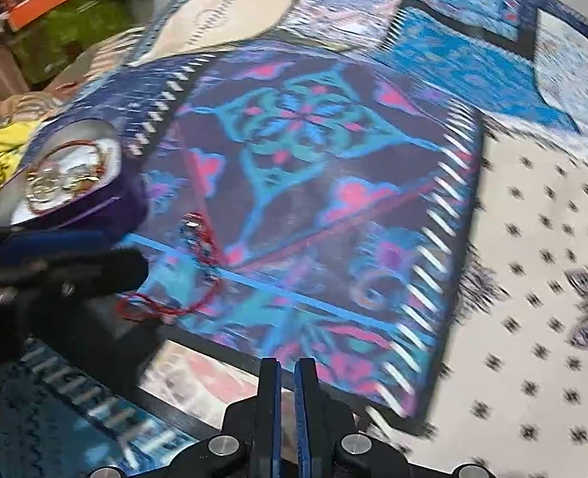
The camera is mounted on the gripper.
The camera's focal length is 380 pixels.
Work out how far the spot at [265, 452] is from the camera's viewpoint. 3.0 inches
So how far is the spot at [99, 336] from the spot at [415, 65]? 17.0 inches
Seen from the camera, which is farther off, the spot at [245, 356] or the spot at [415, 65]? the spot at [415, 65]
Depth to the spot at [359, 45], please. 17.7 inches
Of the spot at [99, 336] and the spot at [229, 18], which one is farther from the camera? the spot at [229, 18]
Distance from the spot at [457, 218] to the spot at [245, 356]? 4.8 inches
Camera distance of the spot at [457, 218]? 6.9 inches
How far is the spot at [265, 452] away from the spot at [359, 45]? 19.4 inches
